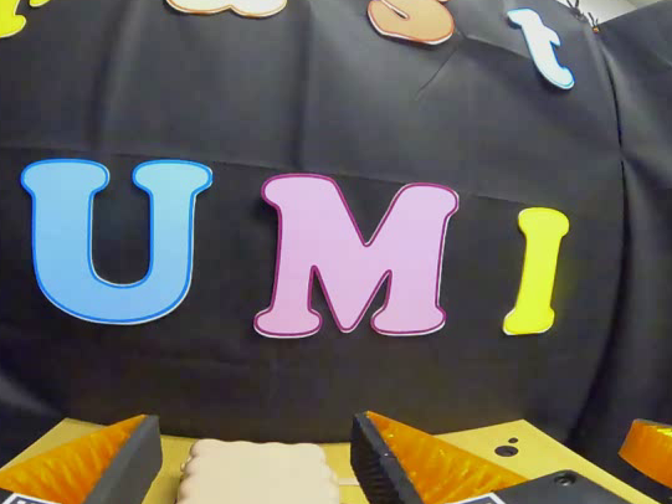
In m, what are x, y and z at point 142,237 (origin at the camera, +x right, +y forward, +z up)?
(-0.298, 0.562, 0.024)

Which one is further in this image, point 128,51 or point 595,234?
point 595,234

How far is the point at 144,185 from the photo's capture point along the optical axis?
1.822ft

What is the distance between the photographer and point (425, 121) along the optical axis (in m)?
0.665

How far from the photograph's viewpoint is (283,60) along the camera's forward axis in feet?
1.934

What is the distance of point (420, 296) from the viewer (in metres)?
0.664

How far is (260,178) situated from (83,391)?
1.822 feet

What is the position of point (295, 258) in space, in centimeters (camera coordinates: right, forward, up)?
(-6.4, 61.9, -1.2)

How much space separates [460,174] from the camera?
684 mm

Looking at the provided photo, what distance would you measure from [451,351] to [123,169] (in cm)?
68.0

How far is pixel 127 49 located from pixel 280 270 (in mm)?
506

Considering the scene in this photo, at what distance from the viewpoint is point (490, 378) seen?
0.724 meters

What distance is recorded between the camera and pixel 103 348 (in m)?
0.589

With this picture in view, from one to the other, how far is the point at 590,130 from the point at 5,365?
1.363 m

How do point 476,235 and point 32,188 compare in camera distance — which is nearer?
point 32,188

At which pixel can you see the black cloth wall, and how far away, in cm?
(260,107), 58.9 cm

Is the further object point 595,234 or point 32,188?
point 595,234

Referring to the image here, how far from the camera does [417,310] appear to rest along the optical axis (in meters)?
0.663
